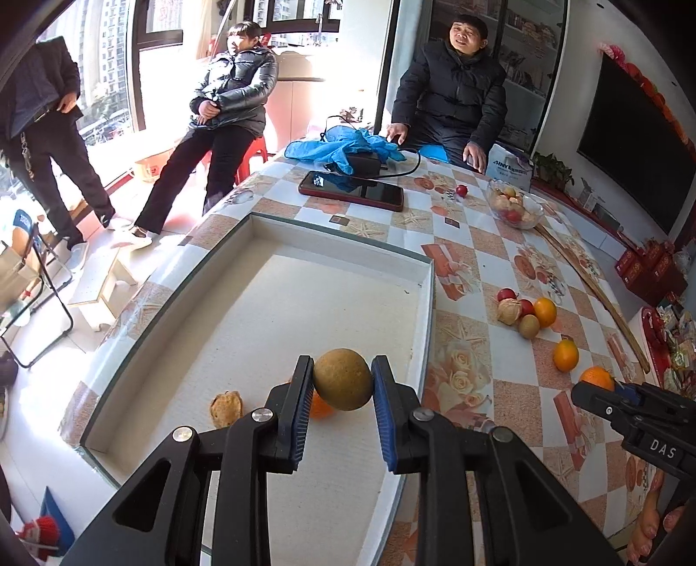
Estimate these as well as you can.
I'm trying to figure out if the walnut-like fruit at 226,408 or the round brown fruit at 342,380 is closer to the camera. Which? round brown fruit
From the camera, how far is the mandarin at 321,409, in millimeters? 159
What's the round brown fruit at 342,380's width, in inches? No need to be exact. 1
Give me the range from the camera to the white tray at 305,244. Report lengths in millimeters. 288
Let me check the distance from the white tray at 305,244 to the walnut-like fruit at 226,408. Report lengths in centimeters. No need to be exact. 19
